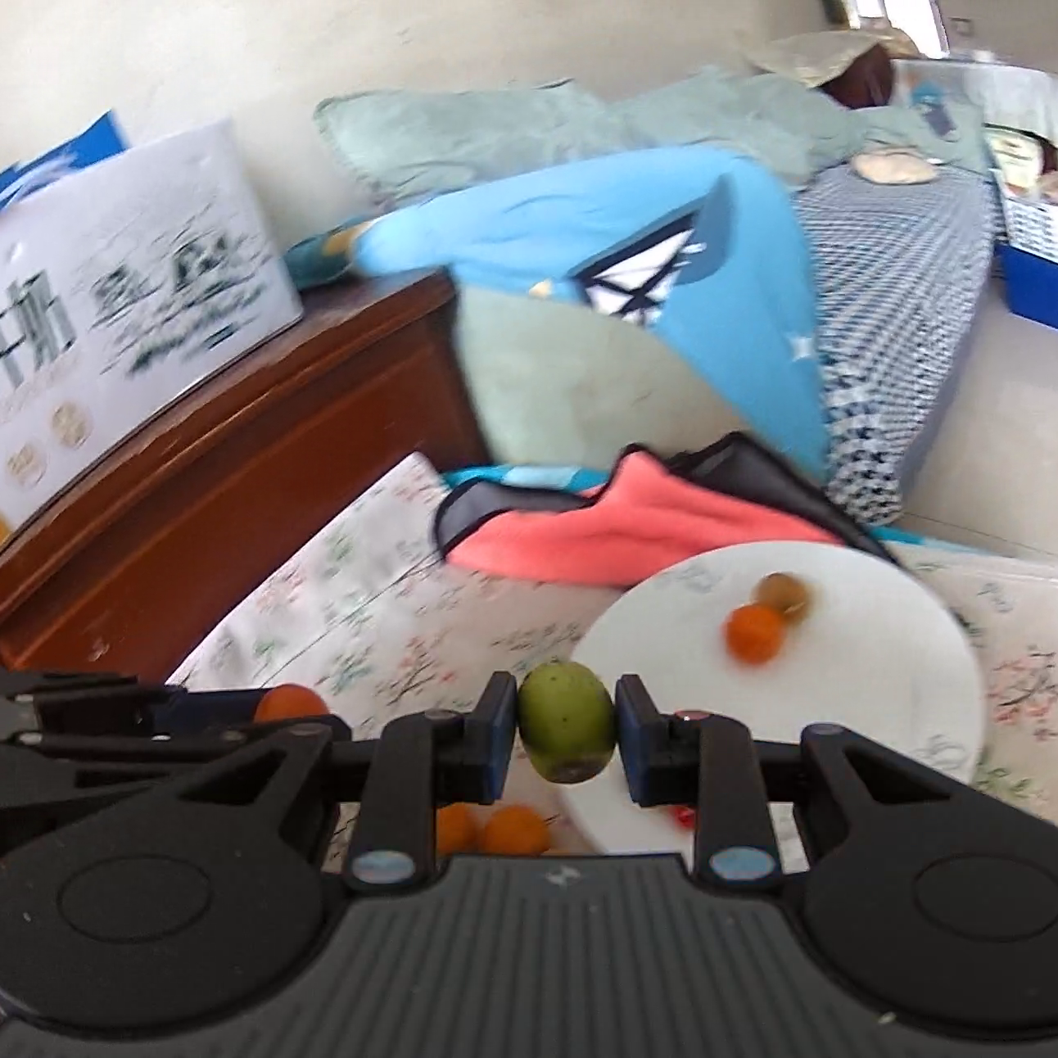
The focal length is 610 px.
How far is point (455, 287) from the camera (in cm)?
48.5
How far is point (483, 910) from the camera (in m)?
0.050
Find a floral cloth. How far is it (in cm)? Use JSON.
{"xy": [322, 635], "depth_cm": 41.3}
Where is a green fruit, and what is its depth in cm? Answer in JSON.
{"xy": [562, 708], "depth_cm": 13.1}
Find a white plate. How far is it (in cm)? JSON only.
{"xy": [877, 660], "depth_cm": 26.5}
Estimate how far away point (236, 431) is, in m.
0.382
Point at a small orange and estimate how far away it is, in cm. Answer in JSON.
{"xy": [517, 830], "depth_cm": 22.9}
